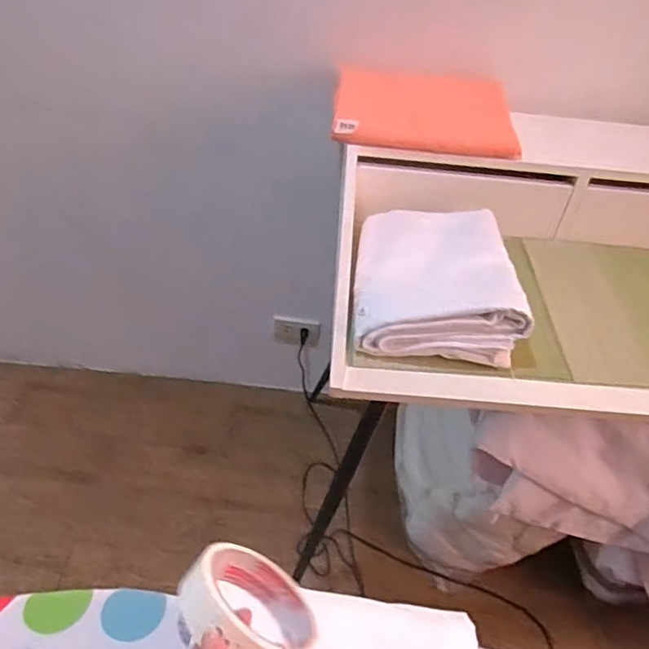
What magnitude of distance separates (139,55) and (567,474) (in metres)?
1.268

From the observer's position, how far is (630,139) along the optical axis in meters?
1.160

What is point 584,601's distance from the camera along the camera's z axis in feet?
4.262

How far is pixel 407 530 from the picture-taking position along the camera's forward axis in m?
1.408

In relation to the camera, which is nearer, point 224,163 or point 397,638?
point 397,638

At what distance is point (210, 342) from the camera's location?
65.51 inches

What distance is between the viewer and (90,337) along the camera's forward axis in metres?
1.720

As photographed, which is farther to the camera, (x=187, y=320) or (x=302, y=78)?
(x=187, y=320)

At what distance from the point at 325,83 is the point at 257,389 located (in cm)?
80.2

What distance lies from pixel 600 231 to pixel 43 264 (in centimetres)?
138.3

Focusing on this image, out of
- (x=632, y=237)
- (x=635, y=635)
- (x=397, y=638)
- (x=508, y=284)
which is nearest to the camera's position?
(x=397, y=638)

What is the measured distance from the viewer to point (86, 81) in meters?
1.404

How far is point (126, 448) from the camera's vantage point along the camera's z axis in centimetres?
149.9

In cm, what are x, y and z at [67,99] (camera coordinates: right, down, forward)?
(-61.3, -53.5, 141.9)

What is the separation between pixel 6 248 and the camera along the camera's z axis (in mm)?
1588

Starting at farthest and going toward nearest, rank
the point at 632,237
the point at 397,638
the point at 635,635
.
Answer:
the point at 635,635
the point at 632,237
the point at 397,638

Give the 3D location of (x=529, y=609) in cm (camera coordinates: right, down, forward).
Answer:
(44.8, 62.2, 130.0)

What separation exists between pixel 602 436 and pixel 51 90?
1.383m

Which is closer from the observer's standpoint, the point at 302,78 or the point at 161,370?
the point at 302,78

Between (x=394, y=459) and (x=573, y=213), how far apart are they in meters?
0.767

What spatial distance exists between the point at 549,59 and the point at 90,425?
1.363 metres

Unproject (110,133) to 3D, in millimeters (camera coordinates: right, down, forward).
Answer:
(-530, -473, 1474)

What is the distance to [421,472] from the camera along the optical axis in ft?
4.486
